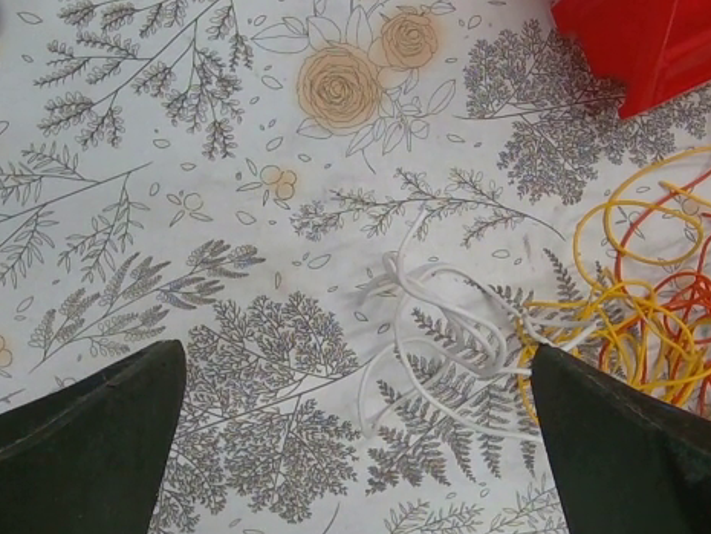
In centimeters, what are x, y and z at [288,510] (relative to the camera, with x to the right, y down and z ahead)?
(-3.1, 11.3, 27.5)

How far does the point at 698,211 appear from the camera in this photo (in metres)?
0.30

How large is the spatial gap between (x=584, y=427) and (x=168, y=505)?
8.49 inches

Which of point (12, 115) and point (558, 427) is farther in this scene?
point (12, 115)

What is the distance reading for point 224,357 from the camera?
0.27 m

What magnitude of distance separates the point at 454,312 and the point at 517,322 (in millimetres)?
31

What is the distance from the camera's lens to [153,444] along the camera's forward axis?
12.9 centimetres

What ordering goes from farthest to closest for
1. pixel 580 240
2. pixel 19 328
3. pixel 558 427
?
pixel 580 240 → pixel 19 328 → pixel 558 427

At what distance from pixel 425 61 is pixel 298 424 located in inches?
7.09

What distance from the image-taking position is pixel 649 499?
0.291ft

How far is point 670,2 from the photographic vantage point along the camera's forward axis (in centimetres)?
22.4

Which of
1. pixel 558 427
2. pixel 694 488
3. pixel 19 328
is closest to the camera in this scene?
pixel 694 488

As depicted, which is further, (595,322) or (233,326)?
(595,322)

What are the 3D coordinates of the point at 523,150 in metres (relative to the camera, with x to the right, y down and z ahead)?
(0.082, -0.056, 0.292)

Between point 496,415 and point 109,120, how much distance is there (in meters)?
0.23

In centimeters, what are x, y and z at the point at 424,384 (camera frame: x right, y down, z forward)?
(3.3, 5.6, 28.4)

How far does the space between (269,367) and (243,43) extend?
148 mm

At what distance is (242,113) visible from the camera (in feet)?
0.90

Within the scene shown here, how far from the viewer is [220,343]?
0.27 meters

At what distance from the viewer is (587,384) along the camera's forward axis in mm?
114

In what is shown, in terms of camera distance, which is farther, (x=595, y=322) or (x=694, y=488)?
(x=595, y=322)

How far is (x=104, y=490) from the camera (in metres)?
0.10
